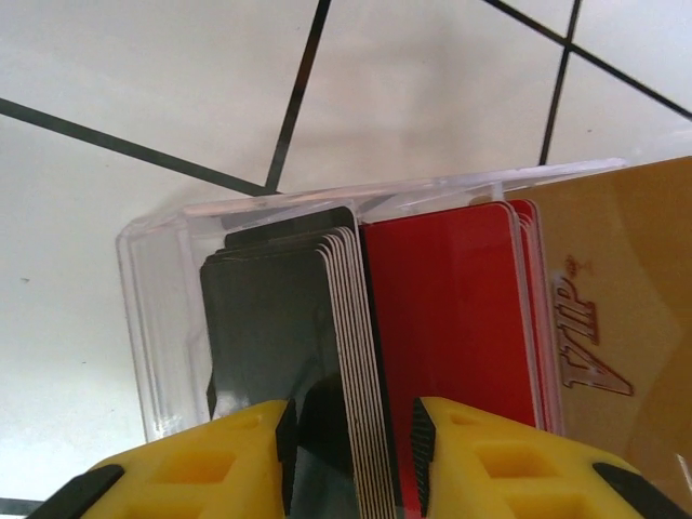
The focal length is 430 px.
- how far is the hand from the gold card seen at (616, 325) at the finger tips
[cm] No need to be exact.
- Around 6 centimeters to the gold card seen at (616, 325).
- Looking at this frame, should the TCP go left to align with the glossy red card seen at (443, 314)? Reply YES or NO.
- NO
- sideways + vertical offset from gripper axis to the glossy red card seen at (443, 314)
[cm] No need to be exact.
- In the gripper frame, pointing the fingers straight at the glossy red card seen at (443, 314) calls for a shift of 2 centimeters right and 2 centimeters up.
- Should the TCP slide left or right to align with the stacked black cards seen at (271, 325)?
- Pretty sure it's left.
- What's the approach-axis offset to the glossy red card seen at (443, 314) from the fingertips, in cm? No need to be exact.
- Still 1 centimeter.
